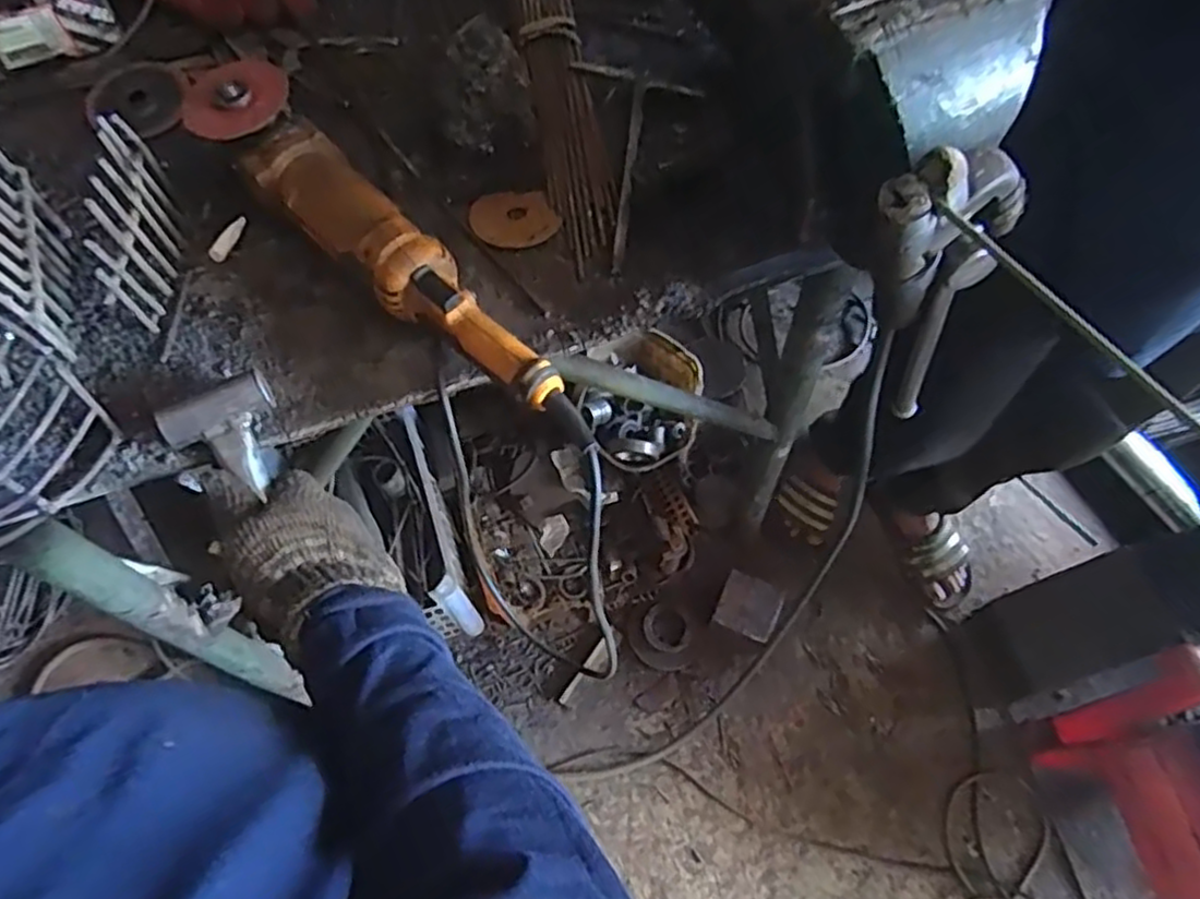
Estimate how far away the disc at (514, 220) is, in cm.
61.7
